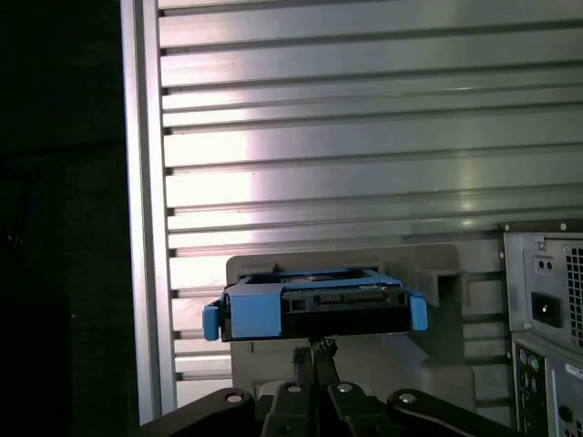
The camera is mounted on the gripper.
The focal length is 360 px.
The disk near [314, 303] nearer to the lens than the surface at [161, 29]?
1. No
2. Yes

2. Yes

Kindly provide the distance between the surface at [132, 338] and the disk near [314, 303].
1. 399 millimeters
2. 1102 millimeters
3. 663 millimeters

2. 1102 millimeters

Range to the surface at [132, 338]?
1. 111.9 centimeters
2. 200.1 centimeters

1. 111.9 centimeters

